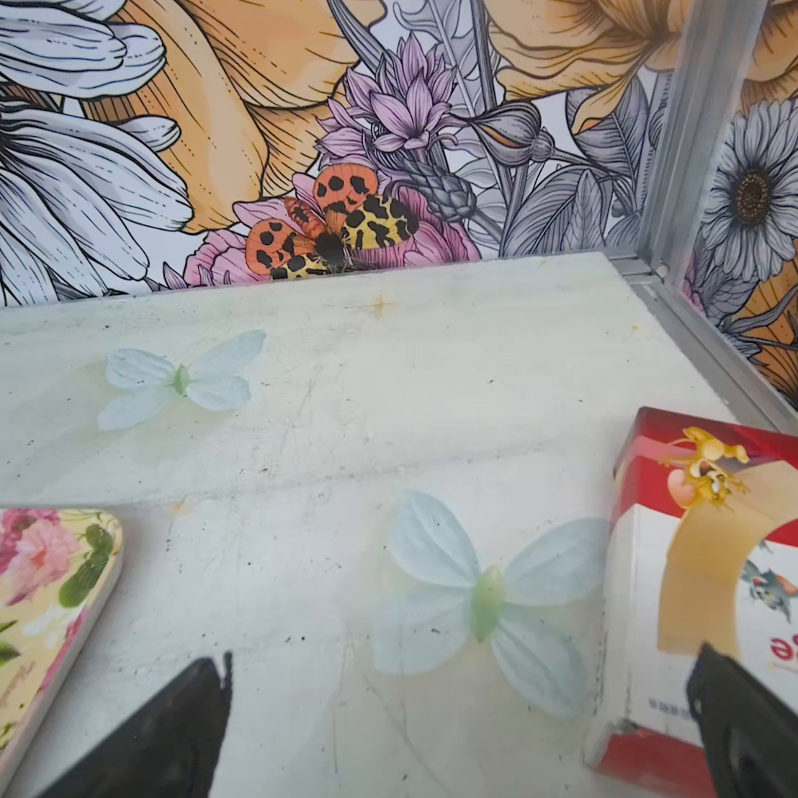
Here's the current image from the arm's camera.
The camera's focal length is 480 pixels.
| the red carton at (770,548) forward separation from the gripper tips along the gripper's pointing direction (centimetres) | 7.5 |
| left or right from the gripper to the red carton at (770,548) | right |
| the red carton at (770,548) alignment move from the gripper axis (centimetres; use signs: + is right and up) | (11.2, -3.7) |
